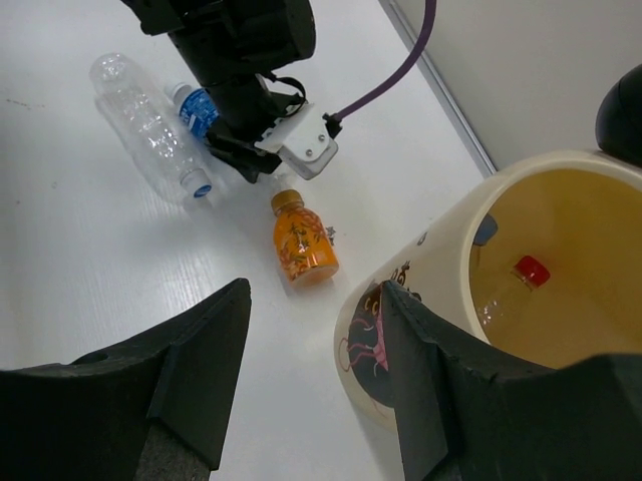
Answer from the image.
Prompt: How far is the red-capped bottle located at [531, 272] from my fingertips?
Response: Estimated at 290 millimeters.

